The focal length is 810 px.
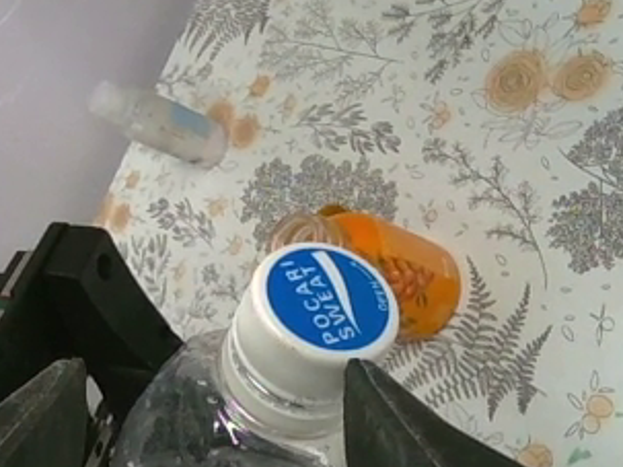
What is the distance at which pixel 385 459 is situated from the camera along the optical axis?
0.357ft

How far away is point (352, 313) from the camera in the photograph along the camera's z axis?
155mm

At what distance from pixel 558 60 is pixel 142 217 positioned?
39.5cm

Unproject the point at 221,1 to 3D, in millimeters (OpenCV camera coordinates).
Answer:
(-83, -210, 738)

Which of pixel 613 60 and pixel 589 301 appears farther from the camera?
pixel 613 60

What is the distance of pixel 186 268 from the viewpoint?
67.1 centimetres

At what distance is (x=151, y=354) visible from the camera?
0.772ft

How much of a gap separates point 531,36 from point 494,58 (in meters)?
0.025

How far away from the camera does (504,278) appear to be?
1.544ft

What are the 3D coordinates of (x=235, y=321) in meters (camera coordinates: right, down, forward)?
(-0.015, 0.018, 0.160)

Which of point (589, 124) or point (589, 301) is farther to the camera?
point (589, 124)

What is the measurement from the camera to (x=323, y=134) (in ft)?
1.972

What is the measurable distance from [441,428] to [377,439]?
1.1 cm

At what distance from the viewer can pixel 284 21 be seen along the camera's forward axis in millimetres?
669

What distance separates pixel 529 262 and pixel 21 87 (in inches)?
19.54

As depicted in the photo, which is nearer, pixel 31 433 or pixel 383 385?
pixel 31 433

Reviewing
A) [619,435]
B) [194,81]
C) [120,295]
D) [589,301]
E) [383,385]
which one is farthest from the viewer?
[194,81]

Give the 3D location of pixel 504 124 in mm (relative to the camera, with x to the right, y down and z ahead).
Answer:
(113, -64, 499)

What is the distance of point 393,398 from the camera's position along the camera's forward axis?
121 mm

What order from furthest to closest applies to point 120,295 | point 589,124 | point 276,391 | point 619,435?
point 589,124 > point 619,435 > point 120,295 > point 276,391

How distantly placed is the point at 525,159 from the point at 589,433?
15.8 centimetres

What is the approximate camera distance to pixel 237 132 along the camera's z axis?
2.201 ft

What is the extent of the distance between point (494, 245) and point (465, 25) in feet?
0.500
